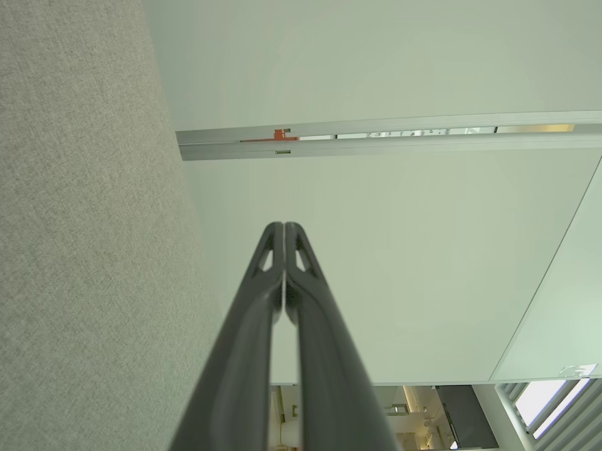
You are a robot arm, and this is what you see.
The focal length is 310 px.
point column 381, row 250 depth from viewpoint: 0.866 m
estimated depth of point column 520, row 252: 0.895 m
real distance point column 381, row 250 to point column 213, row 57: 0.630 m
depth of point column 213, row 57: 0.589 m
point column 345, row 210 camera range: 0.792 m
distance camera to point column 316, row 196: 0.768 m
